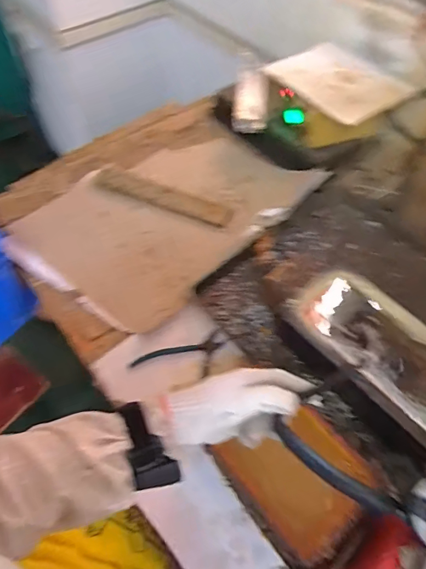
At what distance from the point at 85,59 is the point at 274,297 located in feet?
4.692

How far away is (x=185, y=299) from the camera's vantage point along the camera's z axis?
28.93 inches

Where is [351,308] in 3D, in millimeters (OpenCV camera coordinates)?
(200, 33, 618)

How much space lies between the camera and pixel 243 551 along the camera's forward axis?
543 mm

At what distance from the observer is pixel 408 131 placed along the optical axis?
0.982 metres

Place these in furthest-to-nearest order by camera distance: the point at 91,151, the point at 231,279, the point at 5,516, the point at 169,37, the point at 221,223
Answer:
1. the point at 169,37
2. the point at 91,151
3. the point at 221,223
4. the point at 231,279
5. the point at 5,516

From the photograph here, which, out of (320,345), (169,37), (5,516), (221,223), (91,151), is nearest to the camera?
(5,516)

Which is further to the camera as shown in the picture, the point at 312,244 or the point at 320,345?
the point at 312,244

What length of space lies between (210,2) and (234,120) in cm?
66.6

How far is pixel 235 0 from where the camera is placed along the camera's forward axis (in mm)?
1258

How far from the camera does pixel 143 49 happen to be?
1.549 m

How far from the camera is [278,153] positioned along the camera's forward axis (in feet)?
3.083

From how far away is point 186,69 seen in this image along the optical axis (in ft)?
5.365

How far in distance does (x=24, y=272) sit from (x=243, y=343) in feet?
1.397

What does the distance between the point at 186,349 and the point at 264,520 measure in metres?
0.256

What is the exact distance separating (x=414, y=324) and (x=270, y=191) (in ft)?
1.362

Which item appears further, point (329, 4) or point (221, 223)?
point (329, 4)

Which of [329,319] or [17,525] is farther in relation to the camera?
[329,319]

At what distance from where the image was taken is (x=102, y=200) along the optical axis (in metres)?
0.902

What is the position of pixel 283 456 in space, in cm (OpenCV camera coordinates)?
(9.4, 22.5, 58.1)

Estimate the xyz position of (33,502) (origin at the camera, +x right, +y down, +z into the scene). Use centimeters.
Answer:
(-15.2, 18.4, 38.5)

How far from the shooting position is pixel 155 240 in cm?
85.5

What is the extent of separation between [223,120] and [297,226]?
16.01 inches
